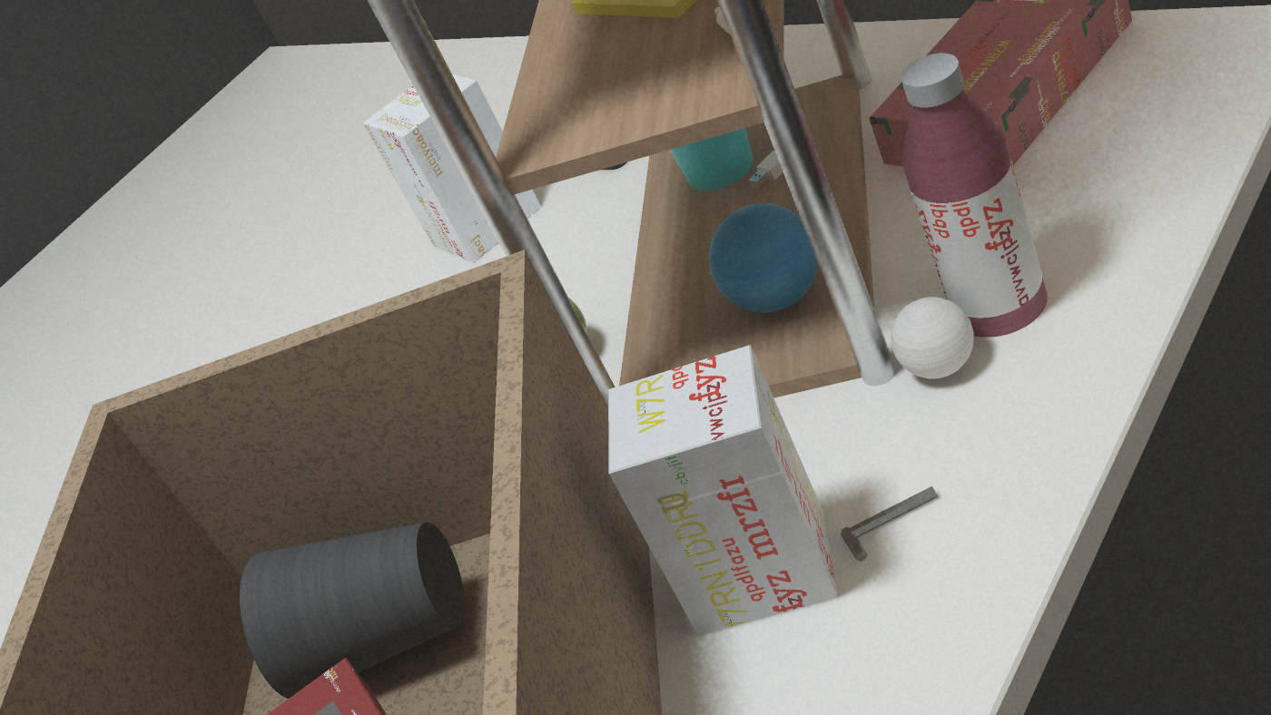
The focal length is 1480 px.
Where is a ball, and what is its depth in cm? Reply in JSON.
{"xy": [931, 337], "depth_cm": 80.3}
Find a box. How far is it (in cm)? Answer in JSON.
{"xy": [720, 491], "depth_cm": 69.3}
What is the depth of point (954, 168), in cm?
77.2
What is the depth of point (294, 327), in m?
1.147
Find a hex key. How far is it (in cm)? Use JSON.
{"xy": [882, 519], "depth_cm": 76.3}
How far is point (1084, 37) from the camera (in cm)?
98.6
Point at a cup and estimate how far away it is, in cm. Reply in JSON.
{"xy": [348, 602], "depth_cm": 77.1}
